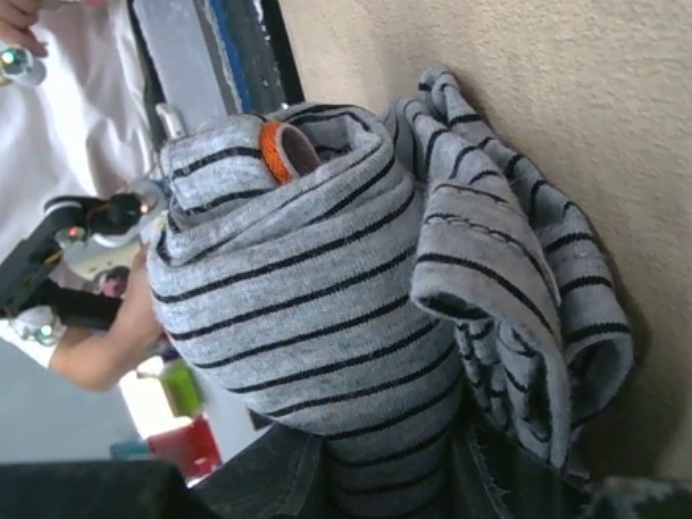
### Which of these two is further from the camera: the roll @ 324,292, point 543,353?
roll @ 324,292

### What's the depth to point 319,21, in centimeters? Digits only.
17.0

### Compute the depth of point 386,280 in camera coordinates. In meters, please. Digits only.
0.099

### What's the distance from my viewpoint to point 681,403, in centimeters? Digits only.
8.1

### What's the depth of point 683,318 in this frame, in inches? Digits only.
3.0

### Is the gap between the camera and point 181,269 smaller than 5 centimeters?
no

